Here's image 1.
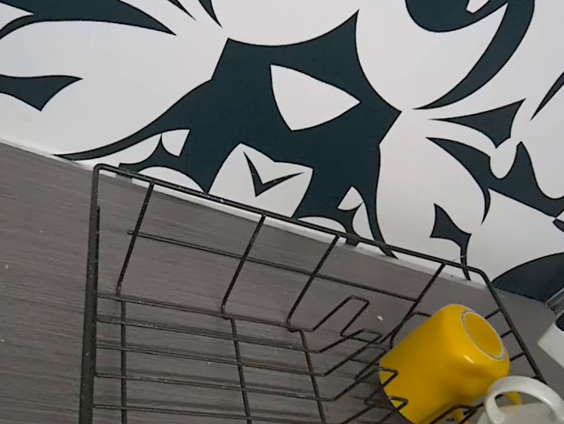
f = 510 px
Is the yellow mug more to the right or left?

Right.

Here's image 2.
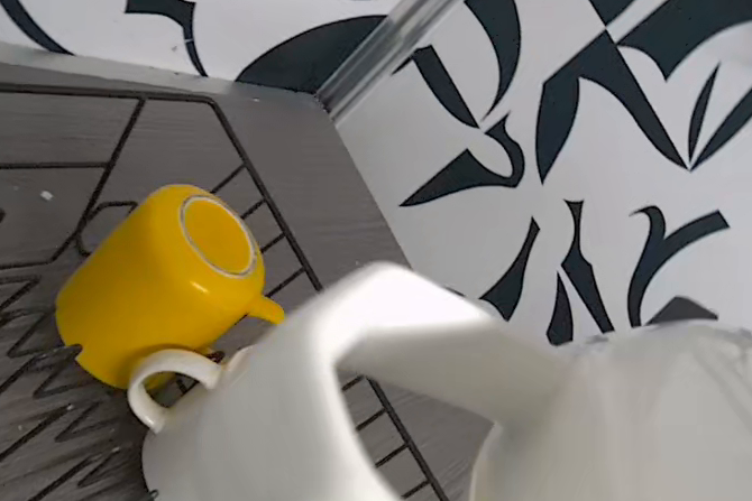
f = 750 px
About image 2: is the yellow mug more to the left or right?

Left.

